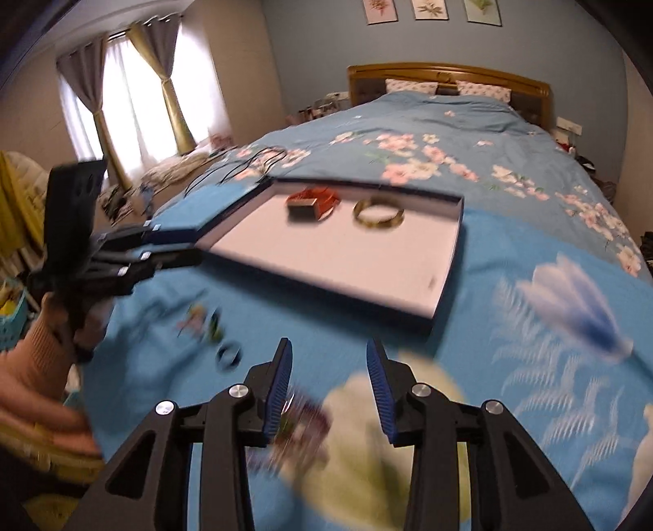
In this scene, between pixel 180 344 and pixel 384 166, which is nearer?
pixel 180 344

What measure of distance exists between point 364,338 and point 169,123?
2.80 m

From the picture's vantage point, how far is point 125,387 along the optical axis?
173 mm

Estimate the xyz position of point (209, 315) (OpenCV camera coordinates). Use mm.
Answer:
(-117, 32, 227)

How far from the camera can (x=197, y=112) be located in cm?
192.9

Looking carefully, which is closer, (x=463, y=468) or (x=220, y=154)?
(x=463, y=468)

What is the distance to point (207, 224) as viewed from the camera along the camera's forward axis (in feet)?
1.00

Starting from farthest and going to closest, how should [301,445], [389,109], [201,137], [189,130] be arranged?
[201,137], [189,130], [389,109], [301,445]

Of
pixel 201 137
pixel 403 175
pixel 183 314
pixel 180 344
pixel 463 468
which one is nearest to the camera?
pixel 463 468

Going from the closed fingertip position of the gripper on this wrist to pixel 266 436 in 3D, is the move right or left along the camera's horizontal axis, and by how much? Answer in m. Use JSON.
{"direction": "left", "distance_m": 0.019}

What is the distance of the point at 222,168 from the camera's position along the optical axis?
93.2 centimetres

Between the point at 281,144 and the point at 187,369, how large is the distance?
1.15m

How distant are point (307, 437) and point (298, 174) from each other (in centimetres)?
59.5

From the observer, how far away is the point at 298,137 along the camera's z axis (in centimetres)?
109.4

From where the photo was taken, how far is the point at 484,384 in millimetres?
137

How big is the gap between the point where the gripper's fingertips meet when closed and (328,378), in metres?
0.05

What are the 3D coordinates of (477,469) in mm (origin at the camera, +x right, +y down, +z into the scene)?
(46, 57, 50)

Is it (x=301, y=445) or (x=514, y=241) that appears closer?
(x=301, y=445)

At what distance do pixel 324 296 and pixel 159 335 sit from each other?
7.16 inches

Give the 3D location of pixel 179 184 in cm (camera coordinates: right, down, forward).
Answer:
(-131.0, -86.7, 181.7)

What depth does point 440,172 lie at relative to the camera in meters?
0.51

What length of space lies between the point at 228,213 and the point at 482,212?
1.134 ft

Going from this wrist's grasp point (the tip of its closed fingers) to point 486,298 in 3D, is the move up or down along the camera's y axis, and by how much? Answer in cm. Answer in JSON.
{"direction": "up", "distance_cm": 2.3}

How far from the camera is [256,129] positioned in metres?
2.29

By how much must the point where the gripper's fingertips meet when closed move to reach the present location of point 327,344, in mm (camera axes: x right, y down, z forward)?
(-1, 10, 57)

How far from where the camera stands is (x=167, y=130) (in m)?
1.78

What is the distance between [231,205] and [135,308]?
0.652ft
